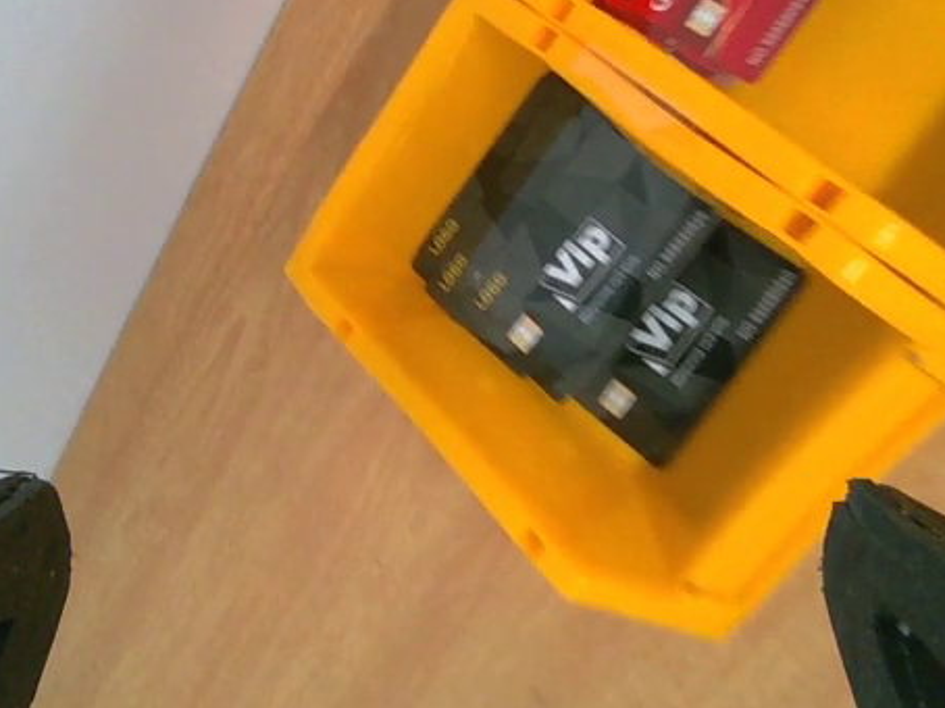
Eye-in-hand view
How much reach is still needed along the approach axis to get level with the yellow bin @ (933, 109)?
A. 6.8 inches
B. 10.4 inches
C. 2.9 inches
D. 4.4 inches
A
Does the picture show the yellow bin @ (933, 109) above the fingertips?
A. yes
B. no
A
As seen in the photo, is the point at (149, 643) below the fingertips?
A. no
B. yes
B
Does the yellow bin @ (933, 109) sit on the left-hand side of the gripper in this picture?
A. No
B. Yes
A
